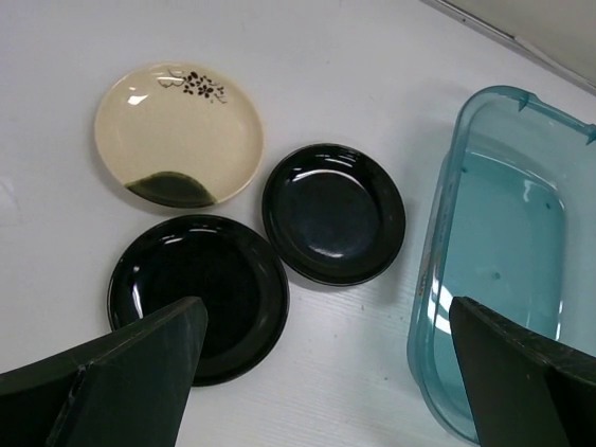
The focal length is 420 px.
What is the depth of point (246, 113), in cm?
42.4
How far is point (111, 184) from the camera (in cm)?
37.0
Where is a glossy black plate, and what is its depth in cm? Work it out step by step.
Location: (210, 258)
Edge pixels: (131, 244), (274, 343)
Apparent span = √((274 - 131)² + (343 - 244)²) = 174 px
Real span ≈ 14.7 cm
Distance from the camera = focal length × real span / apparent span = 420 × 14.7 / 174 = 35.5 cm
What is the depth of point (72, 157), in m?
0.364
